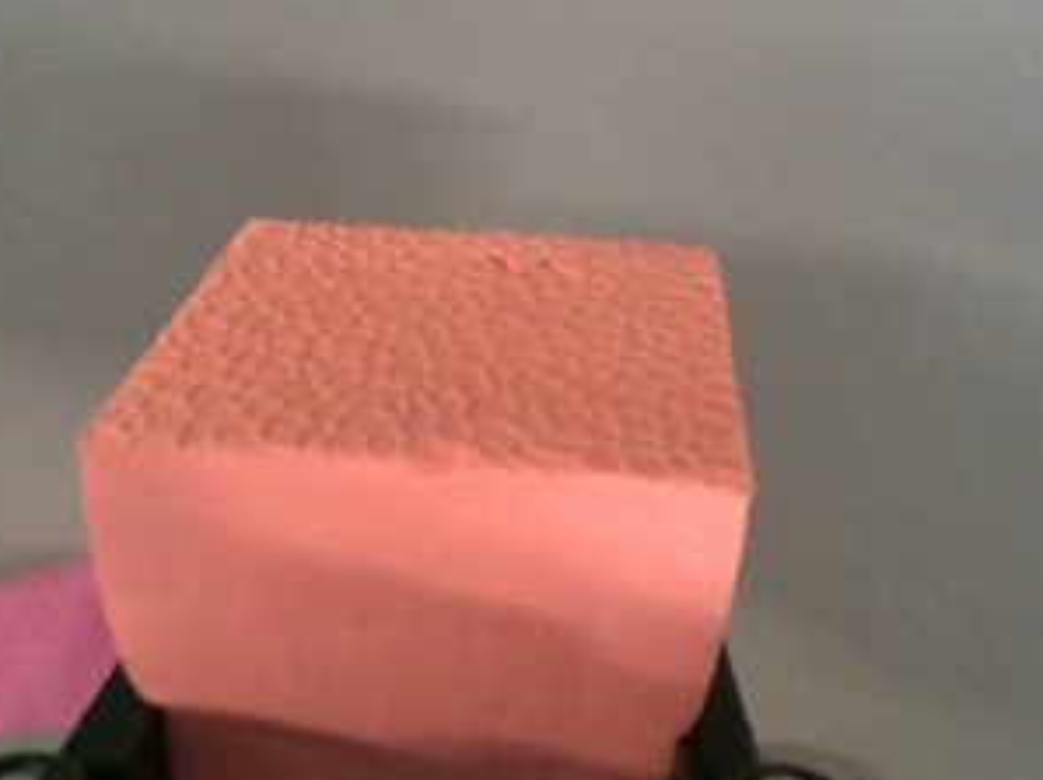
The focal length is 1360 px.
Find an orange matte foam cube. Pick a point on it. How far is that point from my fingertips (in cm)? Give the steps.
Where the fingertips would meet: at (433, 716), depth ≈ 16.4 cm
Orange matte foam cube: at (418, 477), depth ≈ 11.2 cm
Forward = object depth − fingertip depth = 11.2 − 16.4 = -5.2 cm
Right of the fingertips ≈ 0.2 cm
Down from the fingertips ≈ -4.0 cm
Total distance = √(forward² + right² + down²) = √((-5.2)² + 0.2² + (-4.0)²) = 6.6 cm
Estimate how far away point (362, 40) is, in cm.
25.4
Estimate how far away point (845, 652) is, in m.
0.280
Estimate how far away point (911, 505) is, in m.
0.269
